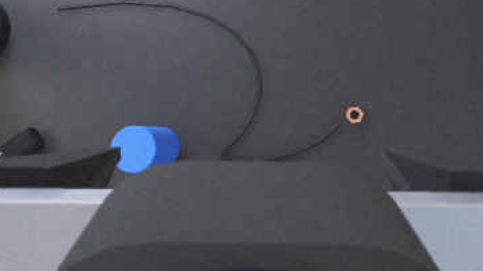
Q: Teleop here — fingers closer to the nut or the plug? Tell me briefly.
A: The nut is nearest.
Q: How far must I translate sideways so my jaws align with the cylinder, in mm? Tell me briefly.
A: It comes to 97 mm to the left.
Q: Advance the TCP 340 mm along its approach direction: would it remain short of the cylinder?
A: No.
